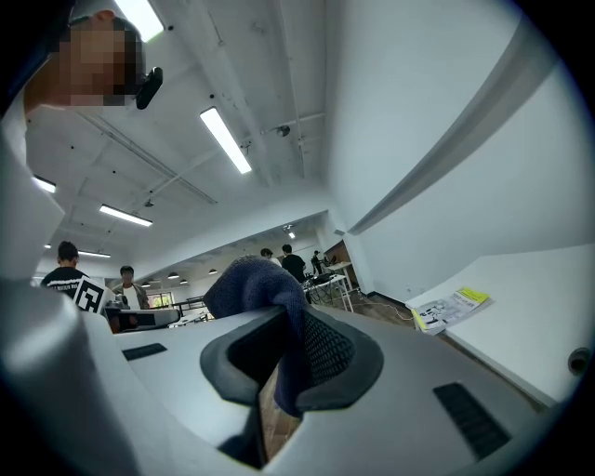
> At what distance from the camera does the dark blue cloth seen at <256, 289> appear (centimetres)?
10
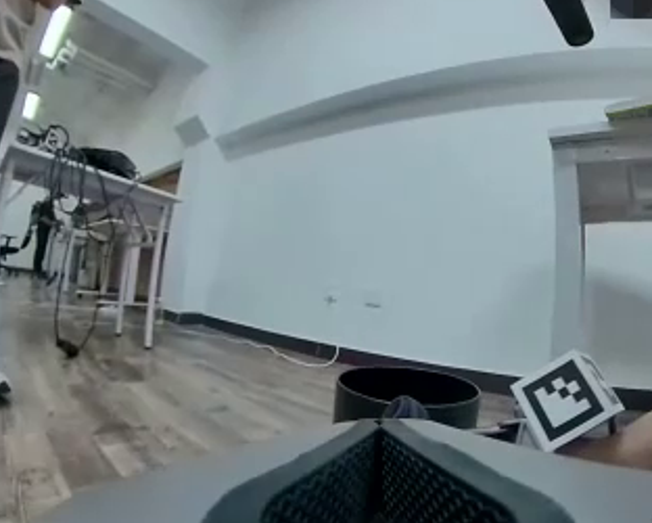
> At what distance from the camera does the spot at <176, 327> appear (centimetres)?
216
